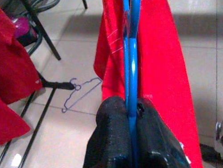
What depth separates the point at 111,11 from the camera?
0.471ft

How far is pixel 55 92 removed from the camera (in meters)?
1.114

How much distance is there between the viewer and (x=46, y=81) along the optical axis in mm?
1130

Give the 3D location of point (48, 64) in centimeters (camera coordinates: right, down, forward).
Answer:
(-42.8, -13.7, 125.3)

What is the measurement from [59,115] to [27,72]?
302mm

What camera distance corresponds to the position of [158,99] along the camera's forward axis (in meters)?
0.116

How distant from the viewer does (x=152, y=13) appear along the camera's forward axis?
0.139 meters

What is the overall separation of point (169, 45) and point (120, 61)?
3.7 centimetres

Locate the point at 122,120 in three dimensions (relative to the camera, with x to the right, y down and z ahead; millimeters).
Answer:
(4, 14, 70)

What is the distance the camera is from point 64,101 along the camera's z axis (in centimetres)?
106.6

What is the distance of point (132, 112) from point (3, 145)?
1.161 m

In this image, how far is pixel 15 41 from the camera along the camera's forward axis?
737 millimetres

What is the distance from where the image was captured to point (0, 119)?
30.34 inches

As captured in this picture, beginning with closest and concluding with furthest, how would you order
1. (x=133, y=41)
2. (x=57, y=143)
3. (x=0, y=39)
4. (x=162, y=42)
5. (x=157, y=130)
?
(x=157, y=130), (x=133, y=41), (x=162, y=42), (x=0, y=39), (x=57, y=143)

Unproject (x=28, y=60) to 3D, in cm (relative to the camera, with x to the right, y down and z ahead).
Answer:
(-38.1, -10.7, 84.3)

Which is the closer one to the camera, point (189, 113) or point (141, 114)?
point (141, 114)

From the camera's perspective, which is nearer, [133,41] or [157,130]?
[157,130]

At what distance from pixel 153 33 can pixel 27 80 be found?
2.852 feet

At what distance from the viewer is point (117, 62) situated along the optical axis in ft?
0.459

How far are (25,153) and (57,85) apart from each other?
418 millimetres

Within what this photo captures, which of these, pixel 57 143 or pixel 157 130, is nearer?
pixel 157 130

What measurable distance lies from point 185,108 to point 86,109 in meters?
0.920

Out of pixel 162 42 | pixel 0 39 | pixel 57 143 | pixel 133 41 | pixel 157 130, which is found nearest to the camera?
pixel 157 130
